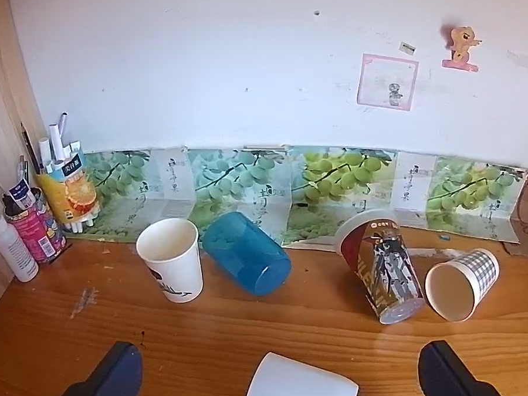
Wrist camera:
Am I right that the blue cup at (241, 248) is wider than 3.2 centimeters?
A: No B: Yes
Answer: B: Yes
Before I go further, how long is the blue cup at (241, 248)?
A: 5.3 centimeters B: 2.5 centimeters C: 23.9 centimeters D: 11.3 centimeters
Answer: D: 11.3 centimeters
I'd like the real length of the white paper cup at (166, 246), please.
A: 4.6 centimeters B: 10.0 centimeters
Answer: B: 10.0 centimeters
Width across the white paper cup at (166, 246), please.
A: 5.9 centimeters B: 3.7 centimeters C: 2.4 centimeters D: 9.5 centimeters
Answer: A: 5.9 centimeters
